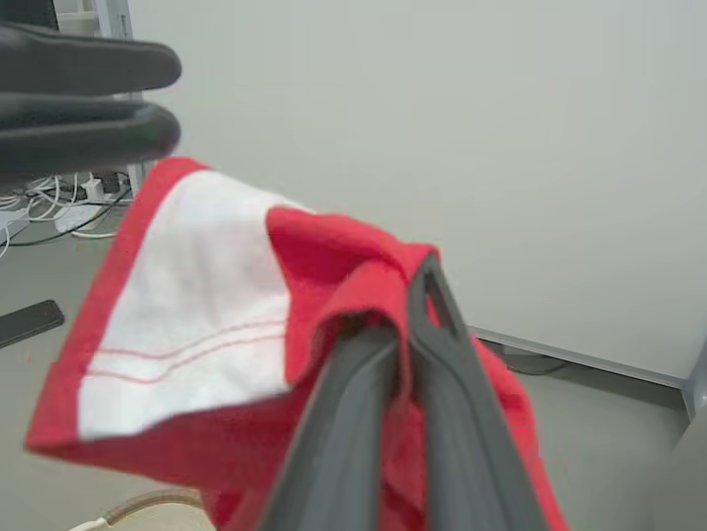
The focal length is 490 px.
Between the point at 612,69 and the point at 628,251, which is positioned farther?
the point at 628,251

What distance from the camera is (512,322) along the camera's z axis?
75.3 centimetres

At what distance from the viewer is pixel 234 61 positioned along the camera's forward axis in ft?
2.37

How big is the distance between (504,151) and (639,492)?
492 mm

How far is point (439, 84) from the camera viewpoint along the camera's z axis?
0.62 m

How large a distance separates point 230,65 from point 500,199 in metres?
0.45

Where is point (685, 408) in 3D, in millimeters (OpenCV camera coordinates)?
(533, 232, 729)

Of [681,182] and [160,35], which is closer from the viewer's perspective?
[681,182]

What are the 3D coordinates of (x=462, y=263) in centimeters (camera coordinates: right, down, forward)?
(16.7, -0.3, 73.6)

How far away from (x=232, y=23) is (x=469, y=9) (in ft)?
1.13

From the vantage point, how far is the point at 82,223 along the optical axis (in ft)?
3.97

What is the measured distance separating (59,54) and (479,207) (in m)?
0.62

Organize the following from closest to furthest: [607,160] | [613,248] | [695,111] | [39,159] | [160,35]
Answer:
1. [39,159]
2. [695,111]
3. [607,160]
4. [613,248]
5. [160,35]

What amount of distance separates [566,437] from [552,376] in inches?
4.84

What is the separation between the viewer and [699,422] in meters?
0.43

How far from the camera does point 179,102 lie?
803mm

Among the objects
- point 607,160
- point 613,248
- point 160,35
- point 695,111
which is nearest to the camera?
point 695,111

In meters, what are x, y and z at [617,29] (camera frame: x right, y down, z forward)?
(0.297, -0.268, 0.502)

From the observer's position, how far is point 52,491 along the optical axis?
643mm

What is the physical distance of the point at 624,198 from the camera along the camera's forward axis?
588 mm

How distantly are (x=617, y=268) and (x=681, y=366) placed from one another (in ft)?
0.63

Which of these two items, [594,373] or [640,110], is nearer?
[640,110]

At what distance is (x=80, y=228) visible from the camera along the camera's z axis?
3.982ft
